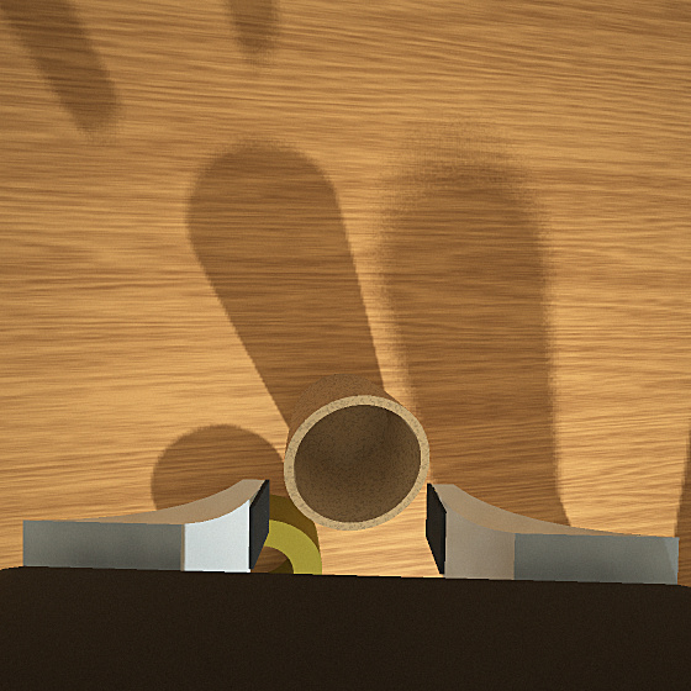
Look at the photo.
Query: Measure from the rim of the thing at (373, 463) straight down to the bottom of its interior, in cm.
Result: ~3.5 centimetres
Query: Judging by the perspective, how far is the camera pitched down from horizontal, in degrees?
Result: ~74°
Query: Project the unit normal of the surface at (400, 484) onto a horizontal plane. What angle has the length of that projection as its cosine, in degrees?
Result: ~5°
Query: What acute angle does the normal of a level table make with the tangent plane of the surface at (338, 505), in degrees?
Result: ~5°
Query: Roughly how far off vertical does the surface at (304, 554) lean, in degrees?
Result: ~90°
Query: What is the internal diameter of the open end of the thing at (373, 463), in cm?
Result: ~4.8 centimetres
